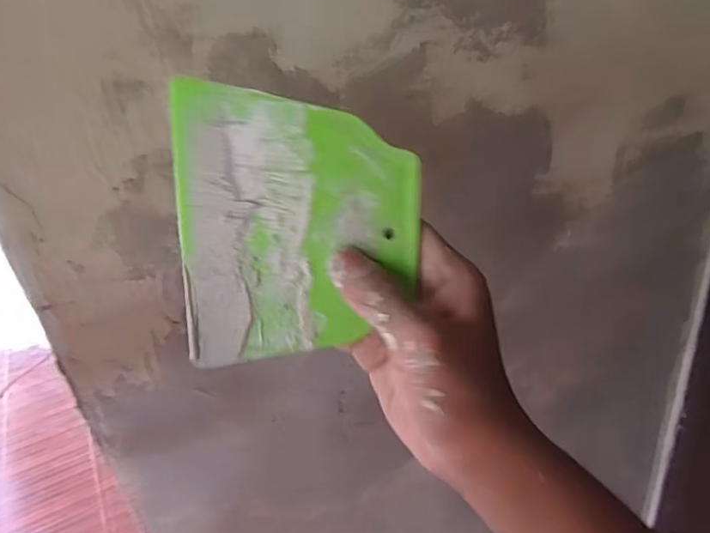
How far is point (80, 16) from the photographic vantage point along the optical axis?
319 millimetres

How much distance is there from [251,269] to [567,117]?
39.4cm

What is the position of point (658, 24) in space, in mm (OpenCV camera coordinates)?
(317, -252, 541)

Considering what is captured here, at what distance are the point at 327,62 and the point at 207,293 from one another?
0.211 metres

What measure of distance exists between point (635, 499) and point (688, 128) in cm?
67.9

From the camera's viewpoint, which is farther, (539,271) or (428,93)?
(539,271)

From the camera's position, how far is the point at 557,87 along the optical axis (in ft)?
1.630

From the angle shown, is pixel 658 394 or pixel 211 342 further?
pixel 658 394

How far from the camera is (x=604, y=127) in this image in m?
0.550

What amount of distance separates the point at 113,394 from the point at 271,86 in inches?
9.59

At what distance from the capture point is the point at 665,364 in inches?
32.94

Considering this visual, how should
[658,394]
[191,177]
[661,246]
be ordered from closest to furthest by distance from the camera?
[191,177] < [661,246] < [658,394]

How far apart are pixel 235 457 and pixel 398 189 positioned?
0.334 metres

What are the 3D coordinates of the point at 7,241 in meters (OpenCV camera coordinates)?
(-0.199, -0.014, 0.339)

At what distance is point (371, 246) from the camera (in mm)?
246

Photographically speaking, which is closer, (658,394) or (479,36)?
(479,36)

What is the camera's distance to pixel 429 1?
411 millimetres

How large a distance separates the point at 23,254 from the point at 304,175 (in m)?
0.203

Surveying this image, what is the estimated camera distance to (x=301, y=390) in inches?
18.78

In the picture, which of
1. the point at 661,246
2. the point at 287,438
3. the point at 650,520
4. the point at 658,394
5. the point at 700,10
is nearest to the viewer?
the point at 287,438

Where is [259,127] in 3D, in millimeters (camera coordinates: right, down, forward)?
(-40, -59, 240)

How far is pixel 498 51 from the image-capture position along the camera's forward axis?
0.454 metres

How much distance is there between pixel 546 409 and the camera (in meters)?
0.677
